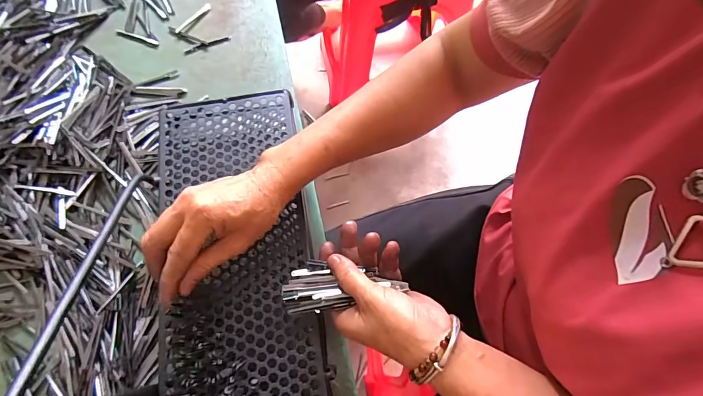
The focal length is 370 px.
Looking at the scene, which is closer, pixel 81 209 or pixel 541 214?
pixel 541 214

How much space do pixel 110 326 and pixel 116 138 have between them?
0.23 meters

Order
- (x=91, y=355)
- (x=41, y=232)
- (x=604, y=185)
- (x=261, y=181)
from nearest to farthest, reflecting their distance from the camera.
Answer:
(x=604, y=185) → (x=261, y=181) → (x=91, y=355) → (x=41, y=232)

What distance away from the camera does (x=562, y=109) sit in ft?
0.86

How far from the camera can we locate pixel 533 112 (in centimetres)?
29.4

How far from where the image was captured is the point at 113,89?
502 mm

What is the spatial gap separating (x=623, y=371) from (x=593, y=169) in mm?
122

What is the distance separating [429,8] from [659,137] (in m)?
0.78

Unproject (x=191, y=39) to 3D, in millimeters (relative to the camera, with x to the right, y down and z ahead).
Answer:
(-231, -229, 540)

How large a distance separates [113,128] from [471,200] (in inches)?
18.24

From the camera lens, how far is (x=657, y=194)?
0.709ft

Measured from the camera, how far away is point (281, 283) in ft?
1.17

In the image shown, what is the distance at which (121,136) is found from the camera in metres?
0.47

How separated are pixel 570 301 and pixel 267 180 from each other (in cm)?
24.8

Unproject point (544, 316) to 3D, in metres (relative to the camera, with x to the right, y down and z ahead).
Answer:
(0.141, 0.086, 0.273)

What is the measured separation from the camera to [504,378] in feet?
0.90

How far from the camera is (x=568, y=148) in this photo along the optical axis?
0.26 m

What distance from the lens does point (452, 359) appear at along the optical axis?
0.27m

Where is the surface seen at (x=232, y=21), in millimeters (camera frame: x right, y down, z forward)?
(-176, -261, 555)

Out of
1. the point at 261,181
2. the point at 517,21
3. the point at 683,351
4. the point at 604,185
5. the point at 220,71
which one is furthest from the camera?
the point at 220,71

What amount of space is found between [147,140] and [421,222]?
363 mm

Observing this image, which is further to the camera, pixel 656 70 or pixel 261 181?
pixel 261 181

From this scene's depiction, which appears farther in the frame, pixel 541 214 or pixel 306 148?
pixel 306 148
